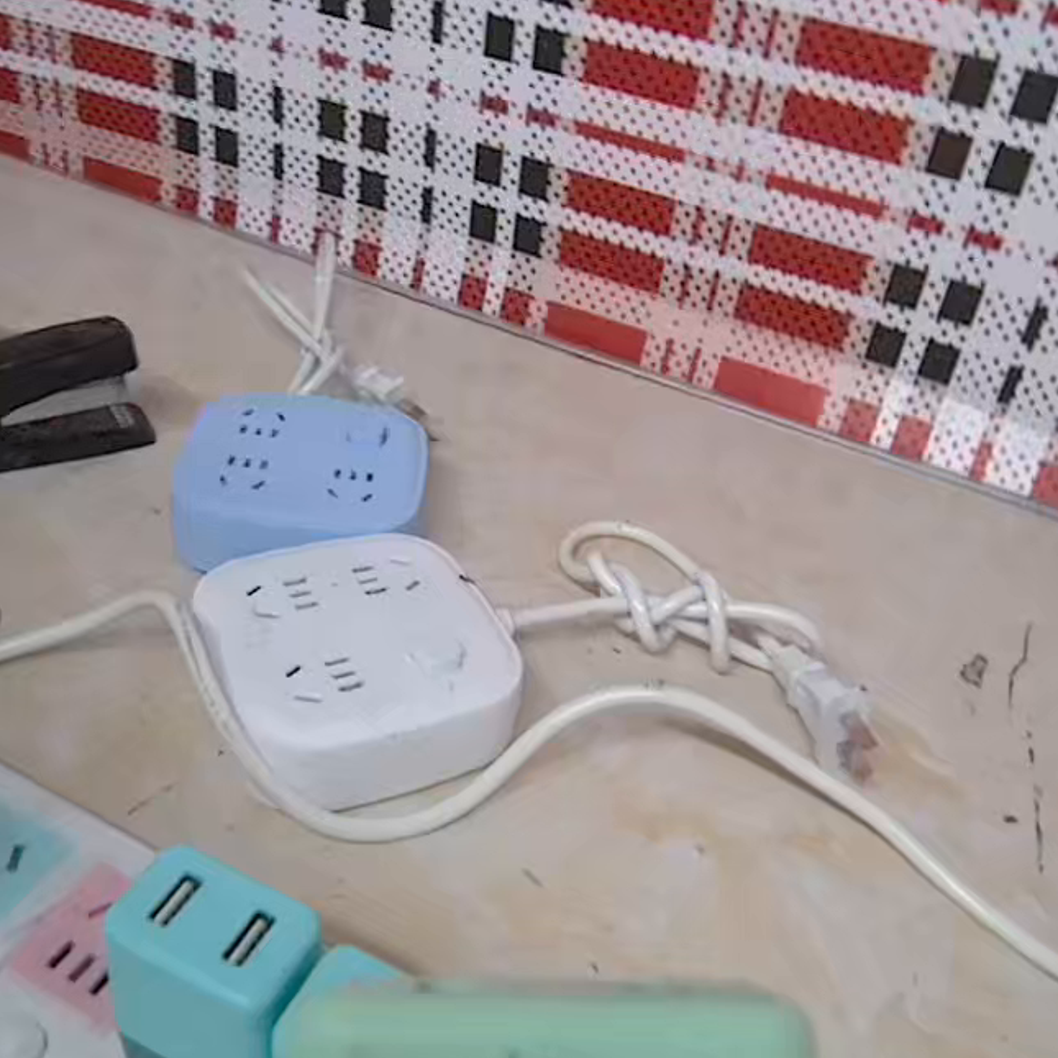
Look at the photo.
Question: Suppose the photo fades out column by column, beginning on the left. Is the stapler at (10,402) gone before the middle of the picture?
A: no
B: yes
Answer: B

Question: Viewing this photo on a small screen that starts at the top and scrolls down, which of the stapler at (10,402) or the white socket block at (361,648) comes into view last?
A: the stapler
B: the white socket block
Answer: B

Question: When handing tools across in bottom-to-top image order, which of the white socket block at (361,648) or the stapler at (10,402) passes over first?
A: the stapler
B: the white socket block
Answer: B

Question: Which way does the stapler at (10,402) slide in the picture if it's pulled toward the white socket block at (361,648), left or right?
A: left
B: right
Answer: B

